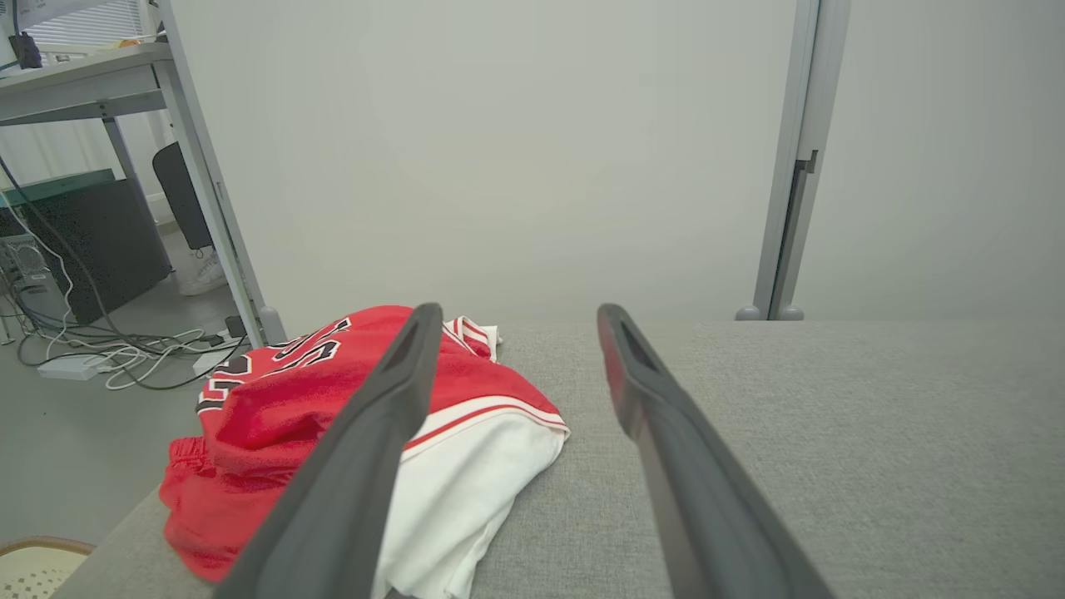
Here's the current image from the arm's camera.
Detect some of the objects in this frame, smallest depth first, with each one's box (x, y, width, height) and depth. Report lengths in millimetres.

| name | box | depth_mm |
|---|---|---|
| red and white jersey | [160, 306, 408, 276] | 227 |
| white partition panel | [173, 0, 623, 334] | 675 |
| white power strip | [193, 330, 41, 47] | 1100 |
| black computer tower | [0, 180, 171, 144] | 1465 |

